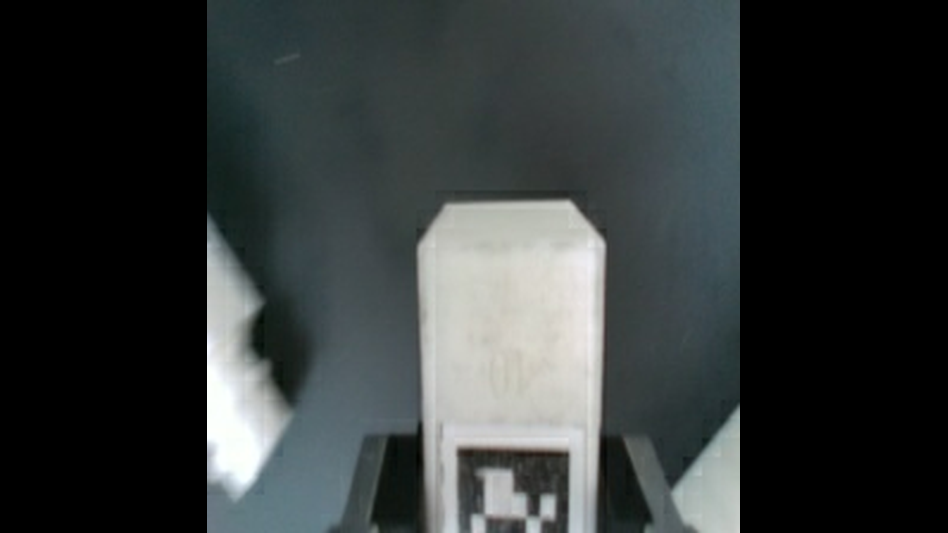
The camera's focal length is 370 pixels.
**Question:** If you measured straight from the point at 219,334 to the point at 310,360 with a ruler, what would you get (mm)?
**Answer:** 32 mm.

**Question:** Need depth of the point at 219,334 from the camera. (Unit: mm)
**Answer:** 143 mm.

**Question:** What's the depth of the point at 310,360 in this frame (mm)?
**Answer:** 157 mm.

